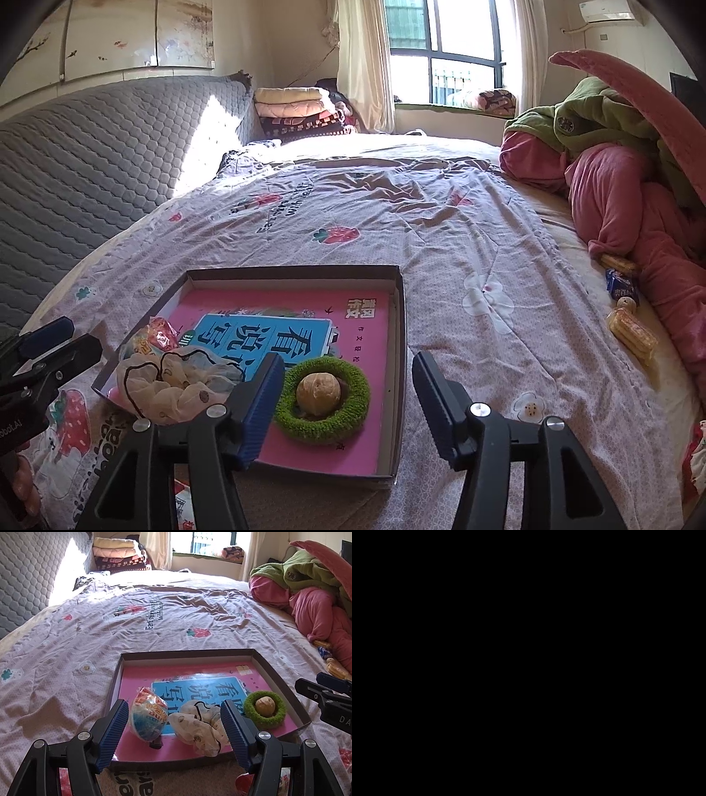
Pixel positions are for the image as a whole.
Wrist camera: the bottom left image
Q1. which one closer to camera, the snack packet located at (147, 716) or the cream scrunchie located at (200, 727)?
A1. cream scrunchie

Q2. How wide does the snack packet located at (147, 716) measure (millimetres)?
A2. 46

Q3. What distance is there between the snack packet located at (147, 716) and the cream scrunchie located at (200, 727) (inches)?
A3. 2.7

